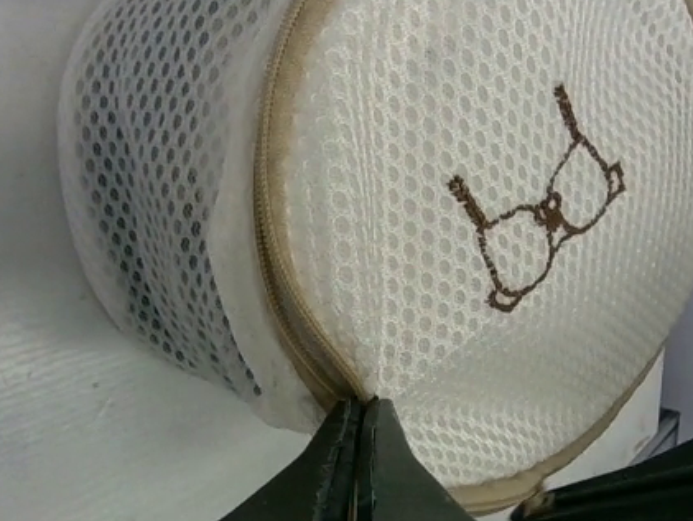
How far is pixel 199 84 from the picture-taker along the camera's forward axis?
144 millimetres

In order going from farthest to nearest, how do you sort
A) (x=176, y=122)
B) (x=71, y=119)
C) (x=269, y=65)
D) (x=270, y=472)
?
(x=270, y=472), (x=71, y=119), (x=176, y=122), (x=269, y=65)

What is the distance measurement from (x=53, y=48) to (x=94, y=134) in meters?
0.04

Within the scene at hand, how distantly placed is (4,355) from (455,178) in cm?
14.4

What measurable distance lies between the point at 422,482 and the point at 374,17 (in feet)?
0.30

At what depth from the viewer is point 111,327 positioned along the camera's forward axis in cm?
22.0

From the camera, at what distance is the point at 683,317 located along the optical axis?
69.3cm

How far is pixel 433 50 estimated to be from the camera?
0.14 metres

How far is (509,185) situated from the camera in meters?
0.15

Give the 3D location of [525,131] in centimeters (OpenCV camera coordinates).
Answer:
(4.4, -3.1, 15.4)

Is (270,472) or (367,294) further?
(270,472)

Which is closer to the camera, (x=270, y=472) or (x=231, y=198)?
(x=231, y=198)

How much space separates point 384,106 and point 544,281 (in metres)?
0.06

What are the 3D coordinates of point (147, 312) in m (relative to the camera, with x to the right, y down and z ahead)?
(-0.056, 0.015, 0.187)

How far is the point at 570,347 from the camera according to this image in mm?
176

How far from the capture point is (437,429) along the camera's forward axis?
0.15 meters

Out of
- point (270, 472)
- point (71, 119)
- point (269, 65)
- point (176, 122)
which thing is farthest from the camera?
point (270, 472)

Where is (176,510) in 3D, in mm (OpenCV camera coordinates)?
(-64, 95, 245)

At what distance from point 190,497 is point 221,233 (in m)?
0.15

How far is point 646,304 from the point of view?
192mm

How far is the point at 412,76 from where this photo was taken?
13.8 cm

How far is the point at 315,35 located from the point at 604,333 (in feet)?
0.39

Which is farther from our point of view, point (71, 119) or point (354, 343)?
point (71, 119)
